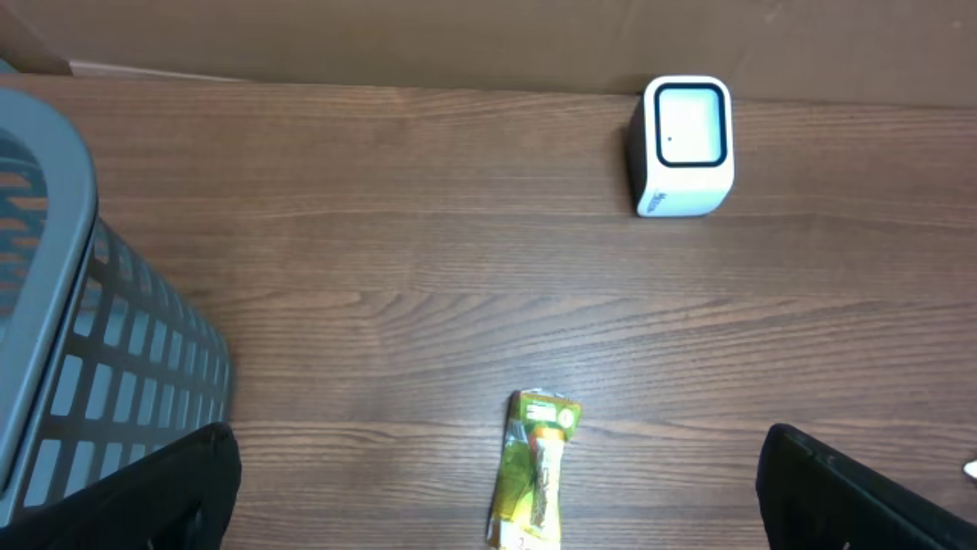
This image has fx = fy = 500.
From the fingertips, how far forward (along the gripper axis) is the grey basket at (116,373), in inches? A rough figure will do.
5
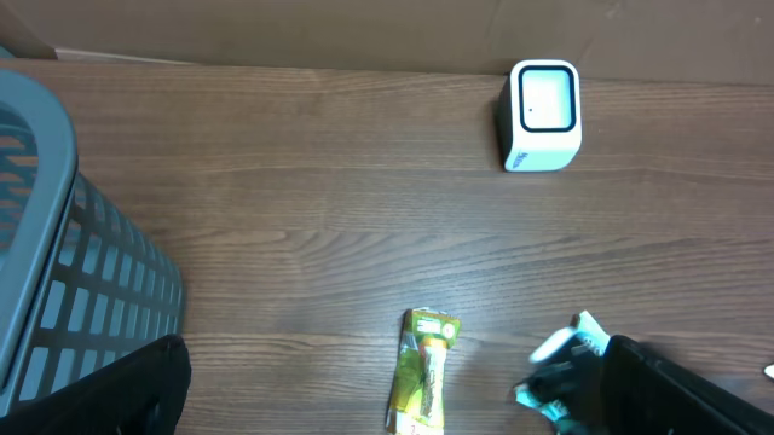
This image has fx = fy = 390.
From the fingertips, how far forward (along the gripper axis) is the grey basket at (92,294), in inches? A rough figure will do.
5
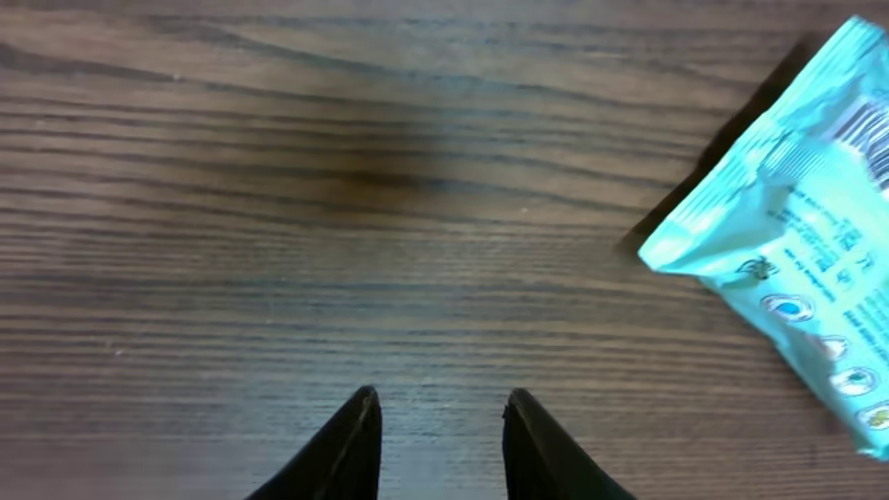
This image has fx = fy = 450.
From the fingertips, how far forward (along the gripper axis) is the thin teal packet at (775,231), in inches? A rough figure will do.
2
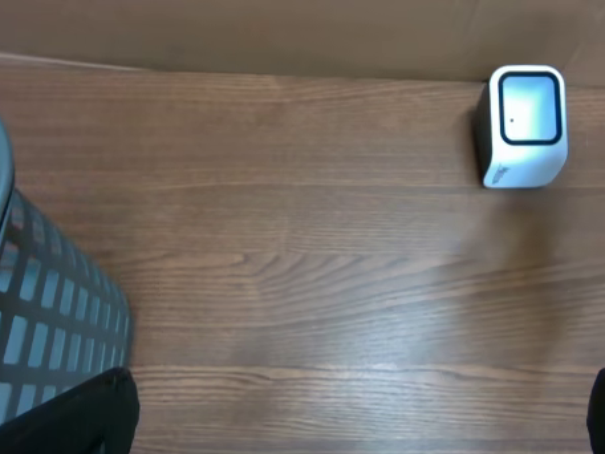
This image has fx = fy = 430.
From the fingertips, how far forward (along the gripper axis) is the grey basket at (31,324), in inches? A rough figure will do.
5
